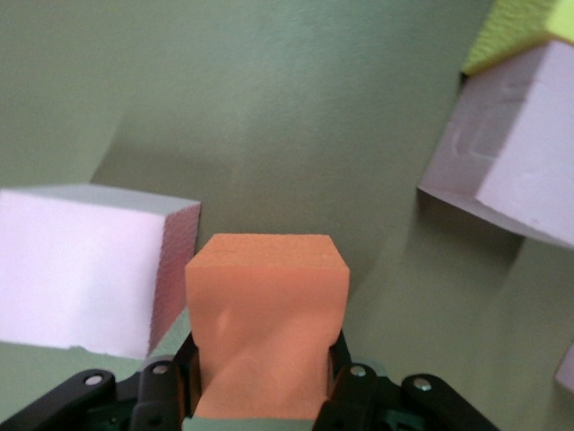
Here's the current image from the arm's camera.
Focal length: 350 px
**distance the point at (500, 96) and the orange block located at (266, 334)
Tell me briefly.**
Just about 134 mm.

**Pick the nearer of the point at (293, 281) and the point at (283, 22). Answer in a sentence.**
The point at (293, 281) is nearer.

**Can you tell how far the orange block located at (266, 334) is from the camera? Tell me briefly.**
129 mm, roughly.

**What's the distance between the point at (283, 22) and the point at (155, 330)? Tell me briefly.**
159 mm

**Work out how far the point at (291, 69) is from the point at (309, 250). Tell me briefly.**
Around 97 mm, point to point.

